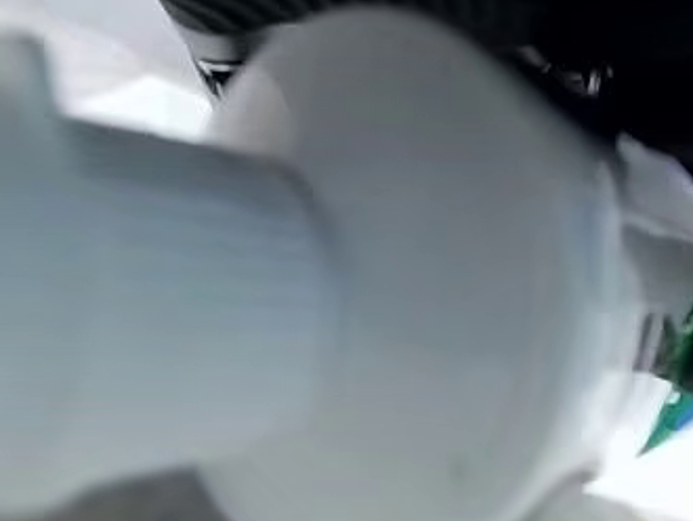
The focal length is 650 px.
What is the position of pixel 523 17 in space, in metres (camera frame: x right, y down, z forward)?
(0.017, -0.024, 0.065)

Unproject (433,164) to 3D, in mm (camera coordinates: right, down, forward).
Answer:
(9, -10, 67)

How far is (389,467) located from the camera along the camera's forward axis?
0.061 meters

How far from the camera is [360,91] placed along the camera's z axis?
0.236ft

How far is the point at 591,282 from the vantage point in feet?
0.196

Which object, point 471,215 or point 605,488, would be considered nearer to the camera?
point 471,215

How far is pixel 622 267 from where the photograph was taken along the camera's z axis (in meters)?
0.067

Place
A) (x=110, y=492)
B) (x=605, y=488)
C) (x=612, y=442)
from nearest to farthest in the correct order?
(x=612, y=442), (x=110, y=492), (x=605, y=488)

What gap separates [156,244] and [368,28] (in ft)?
0.113

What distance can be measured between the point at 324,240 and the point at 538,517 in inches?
4.00

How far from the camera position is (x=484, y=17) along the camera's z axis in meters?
0.071

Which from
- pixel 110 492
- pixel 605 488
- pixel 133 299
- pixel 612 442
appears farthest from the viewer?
pixel 605 488

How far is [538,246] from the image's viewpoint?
2.43 inches

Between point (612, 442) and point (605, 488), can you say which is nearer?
point (612, 442)

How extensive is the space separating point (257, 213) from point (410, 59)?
24 mm

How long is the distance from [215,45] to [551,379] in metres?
0.063

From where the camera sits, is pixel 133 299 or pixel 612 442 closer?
pixel 133 299

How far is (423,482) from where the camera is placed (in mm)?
60

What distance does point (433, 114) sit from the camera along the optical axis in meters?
0.068

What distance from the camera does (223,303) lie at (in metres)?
0.058

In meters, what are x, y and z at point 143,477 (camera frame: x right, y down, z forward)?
(-0.032, 0.035, 0.111)

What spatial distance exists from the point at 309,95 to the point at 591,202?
0.032 metres
